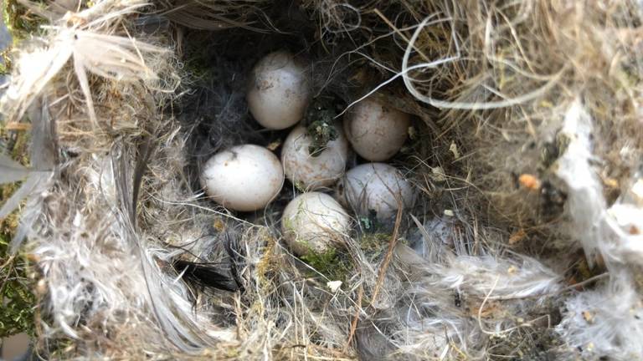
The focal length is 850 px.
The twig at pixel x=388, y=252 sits 16.0 cm from the camera.
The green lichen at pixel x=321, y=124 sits 16.9 cm from the camera.
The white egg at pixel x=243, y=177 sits 16.9 cm from the camera.
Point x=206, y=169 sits 17.2 cm from the camera.
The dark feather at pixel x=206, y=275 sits 15.7 cm from the camera.
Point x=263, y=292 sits 15.8 cm from the camera.
